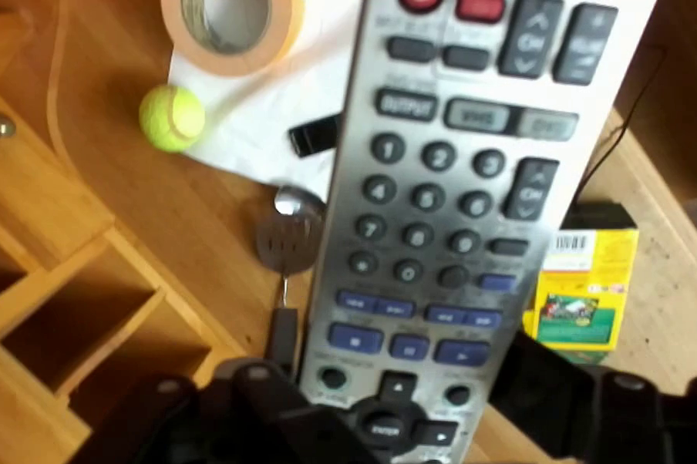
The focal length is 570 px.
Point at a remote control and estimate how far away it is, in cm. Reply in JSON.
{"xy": [486, 75], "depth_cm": 10.6}
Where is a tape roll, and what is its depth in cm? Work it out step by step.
Pixel: (232, 35)
Edge pixels: (172, 38), (295, 38)
Size in pixels = 295 − 172 = 123 px
Physical size ≈ 10.8 cm
Depth = focal length × physical size ÷ size in pixels = 570 × 10.8 ÷ 123 = 50.0 cm
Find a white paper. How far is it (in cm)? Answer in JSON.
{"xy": [256, 105], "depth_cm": 54.0}
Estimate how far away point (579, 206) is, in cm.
51.1
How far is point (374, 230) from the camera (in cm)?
12.2
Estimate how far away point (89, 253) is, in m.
0.420
